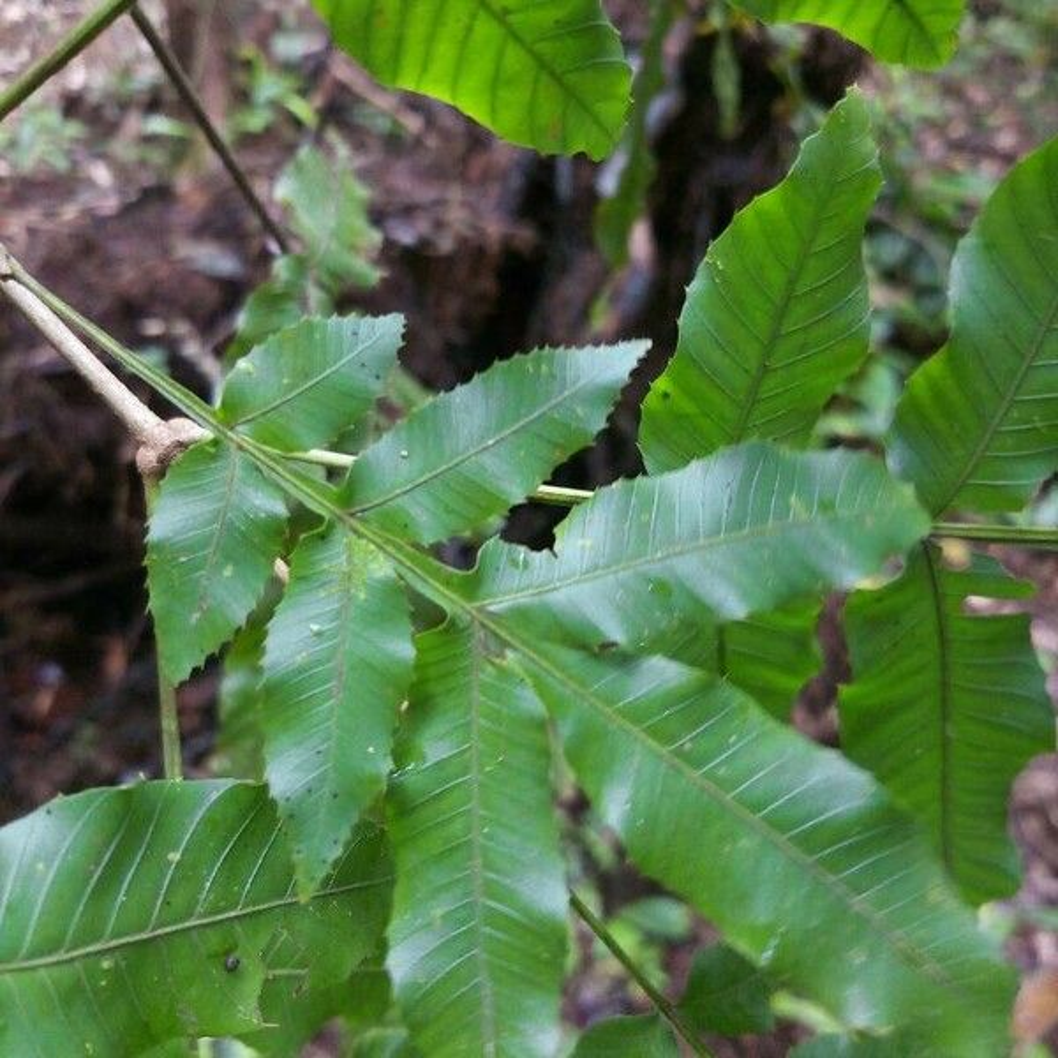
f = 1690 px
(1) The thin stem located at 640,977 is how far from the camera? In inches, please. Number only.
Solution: 18
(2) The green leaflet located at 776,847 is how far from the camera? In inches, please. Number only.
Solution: 15
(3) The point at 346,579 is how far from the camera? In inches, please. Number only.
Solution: 16
